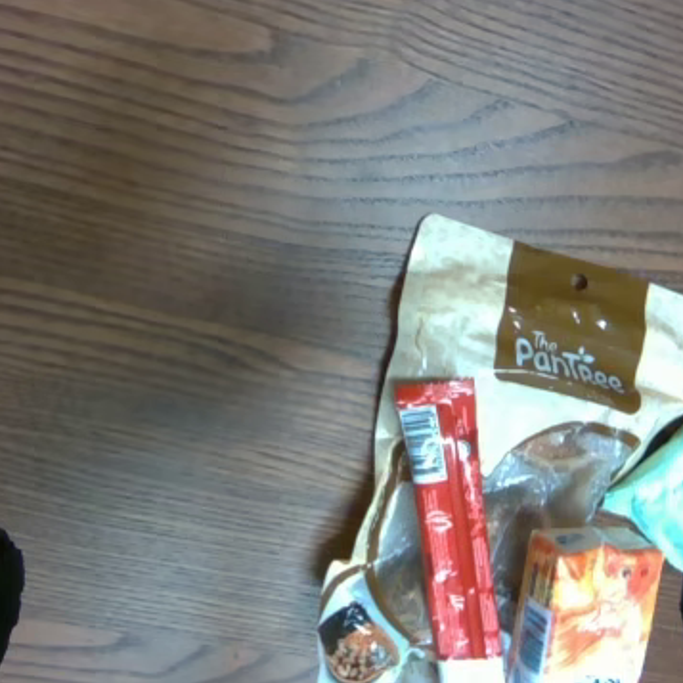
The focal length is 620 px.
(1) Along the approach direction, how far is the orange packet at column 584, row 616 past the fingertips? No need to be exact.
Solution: 106 millimetres
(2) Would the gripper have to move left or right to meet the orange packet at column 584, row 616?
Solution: right
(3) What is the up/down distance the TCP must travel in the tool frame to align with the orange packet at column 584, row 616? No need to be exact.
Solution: down 138 millimetres
